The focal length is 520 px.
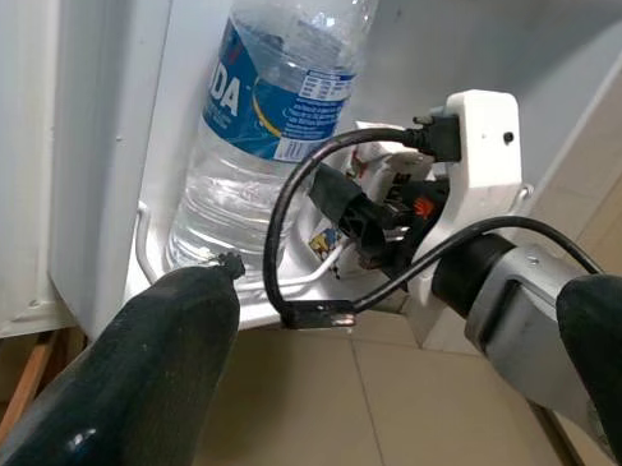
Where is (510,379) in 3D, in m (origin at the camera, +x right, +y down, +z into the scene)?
(0.092, 0.068, 0.234)

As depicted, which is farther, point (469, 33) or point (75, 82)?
point (469, 33)

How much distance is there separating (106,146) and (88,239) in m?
0.050

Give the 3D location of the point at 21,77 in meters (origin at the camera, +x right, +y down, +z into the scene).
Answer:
(-0.113, -0.061, 0.210)

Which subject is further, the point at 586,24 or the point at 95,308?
the point at 586,24

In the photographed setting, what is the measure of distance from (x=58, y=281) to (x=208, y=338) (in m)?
0.212

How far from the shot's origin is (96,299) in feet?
0.806

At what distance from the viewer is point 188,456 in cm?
7.9

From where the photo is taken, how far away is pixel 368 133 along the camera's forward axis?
9.38 inches

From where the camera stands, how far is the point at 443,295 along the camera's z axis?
0.870 feet

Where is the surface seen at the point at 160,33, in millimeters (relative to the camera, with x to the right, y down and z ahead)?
(-53, -71, 188)

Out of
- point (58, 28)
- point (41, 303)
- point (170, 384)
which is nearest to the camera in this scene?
point (170, 384)

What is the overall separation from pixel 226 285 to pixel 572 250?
0.231 m

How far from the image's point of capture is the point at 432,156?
245 mm

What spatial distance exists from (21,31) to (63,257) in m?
0.104

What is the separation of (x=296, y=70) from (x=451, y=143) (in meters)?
0.080

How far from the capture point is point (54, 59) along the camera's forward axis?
21.4 cm

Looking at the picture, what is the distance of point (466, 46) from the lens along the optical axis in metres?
0.315

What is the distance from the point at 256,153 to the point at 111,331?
0.165m

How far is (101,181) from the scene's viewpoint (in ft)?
0.711

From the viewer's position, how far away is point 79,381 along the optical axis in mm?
63

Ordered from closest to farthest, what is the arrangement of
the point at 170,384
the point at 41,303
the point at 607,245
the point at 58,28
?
the point at 170,384 < the point at 58,28 < the point at 41,303 < the point at 607,245

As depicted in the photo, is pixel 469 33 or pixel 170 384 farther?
pixel 469 33
